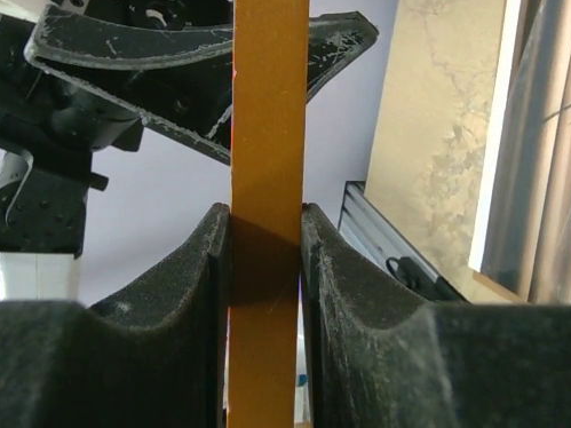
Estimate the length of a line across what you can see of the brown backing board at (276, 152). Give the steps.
Physical size: about 1.8 cm
Endpoints: (233, 151), (303, 154)
Apparent size = sqrt((303 - 233)^2 + (154 - 151)^2) = 70 px
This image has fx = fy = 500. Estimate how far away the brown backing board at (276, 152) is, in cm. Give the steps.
Depth = focal length * physical size / apparent size = 500 * 1.8 / 70 = 12.9 cm
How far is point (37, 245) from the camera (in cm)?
32.9
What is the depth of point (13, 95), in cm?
26.9
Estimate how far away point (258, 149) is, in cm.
13.2
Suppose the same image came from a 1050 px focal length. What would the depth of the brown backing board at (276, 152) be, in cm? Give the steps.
Depth = focal length * physical size / apparent size = 1050 * 1.8 / 70 = 27.0 cm
